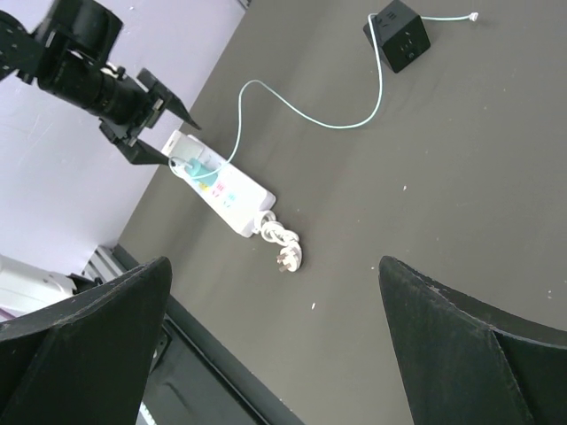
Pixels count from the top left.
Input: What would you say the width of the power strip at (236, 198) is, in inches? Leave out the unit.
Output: 2.9
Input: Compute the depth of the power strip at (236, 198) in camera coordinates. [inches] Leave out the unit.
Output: 22.0
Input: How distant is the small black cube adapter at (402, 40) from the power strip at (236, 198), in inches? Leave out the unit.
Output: 12.9
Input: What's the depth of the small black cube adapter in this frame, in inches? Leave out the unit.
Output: 18.2
